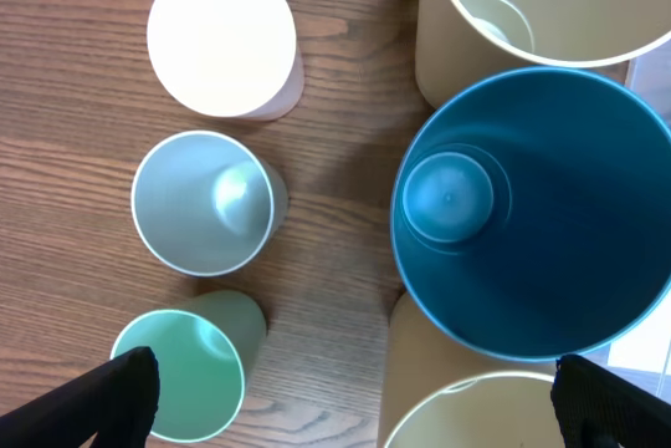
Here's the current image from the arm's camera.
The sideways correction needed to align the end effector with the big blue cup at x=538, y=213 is 98 mm to the right.
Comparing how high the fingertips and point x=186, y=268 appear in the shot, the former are lower.
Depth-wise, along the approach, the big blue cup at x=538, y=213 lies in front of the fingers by 129 mm.
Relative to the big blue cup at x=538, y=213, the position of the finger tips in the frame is lower.
